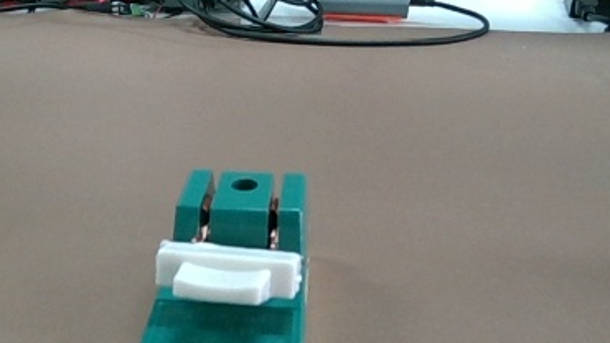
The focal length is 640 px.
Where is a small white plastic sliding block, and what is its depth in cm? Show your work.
Position in the image: (201, 271)
Edge pixels: (157, 267), (300, 280)
Span in the image = √((300 - 157)² + (280 - 267)²) = 144 px
Actual span ≈ 3.8 cm
Depth = focal length · actual span / span in the image = 640 · 3.8 / 144 = 16.9 cm
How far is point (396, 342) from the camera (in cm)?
21.4
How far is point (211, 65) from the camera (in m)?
0.506
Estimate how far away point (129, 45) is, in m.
0.557
